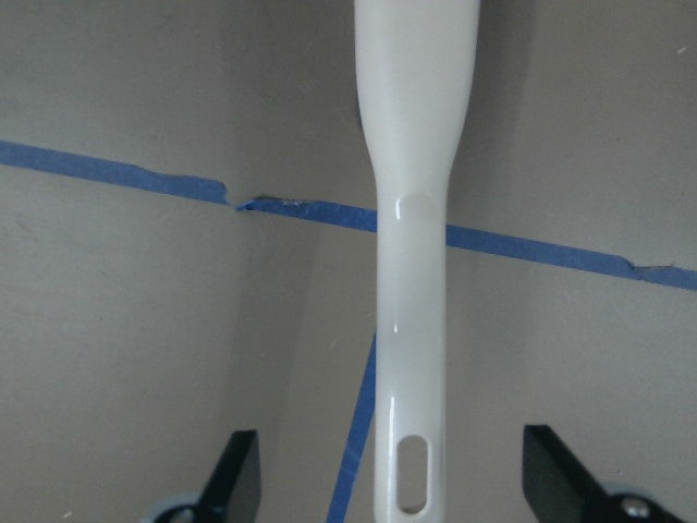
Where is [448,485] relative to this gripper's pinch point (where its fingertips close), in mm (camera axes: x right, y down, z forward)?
(41, 63, 113)

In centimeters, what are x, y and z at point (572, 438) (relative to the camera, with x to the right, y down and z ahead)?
(11.7, 9.2, 26.6)

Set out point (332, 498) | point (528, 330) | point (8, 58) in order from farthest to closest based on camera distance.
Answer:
point (332, 498)
point (528, 330)
point (8, 58)

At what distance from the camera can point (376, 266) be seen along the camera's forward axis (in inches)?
9.08

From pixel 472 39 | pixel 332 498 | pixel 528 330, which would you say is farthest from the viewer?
pixel 332 498

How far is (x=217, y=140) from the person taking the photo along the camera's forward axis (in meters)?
0.210

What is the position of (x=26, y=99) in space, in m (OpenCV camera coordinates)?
(-0.130, -0.066, 0.203)

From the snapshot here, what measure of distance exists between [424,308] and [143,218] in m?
0.132

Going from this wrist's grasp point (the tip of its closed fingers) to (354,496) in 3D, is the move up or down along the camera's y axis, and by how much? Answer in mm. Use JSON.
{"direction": "down", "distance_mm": 69}

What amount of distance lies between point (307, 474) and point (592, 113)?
22.2 cm

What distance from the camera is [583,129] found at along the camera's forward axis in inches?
8.34

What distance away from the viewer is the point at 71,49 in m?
0.197

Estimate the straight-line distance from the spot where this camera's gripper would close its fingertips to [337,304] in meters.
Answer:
0.087

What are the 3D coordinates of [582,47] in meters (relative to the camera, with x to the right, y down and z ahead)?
(0.093, -0.086, 0.201)

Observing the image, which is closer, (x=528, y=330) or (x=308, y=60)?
(x=308, y=60)

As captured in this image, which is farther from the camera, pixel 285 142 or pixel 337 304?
pixel 337 304

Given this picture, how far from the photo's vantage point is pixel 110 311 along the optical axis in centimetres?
23.5

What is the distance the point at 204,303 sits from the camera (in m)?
0.235

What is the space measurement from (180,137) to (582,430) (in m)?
0.244

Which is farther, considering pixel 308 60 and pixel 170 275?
pixel 170 275

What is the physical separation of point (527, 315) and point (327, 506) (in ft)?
0.492

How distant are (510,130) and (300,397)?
15.9 centimetres

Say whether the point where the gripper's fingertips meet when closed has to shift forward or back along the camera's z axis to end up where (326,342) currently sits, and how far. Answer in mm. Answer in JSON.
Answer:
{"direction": "forward", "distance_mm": 83}

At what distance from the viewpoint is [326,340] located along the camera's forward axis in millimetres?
243

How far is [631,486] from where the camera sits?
0.278m

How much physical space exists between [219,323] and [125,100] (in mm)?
104

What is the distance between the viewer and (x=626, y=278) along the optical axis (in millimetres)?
236
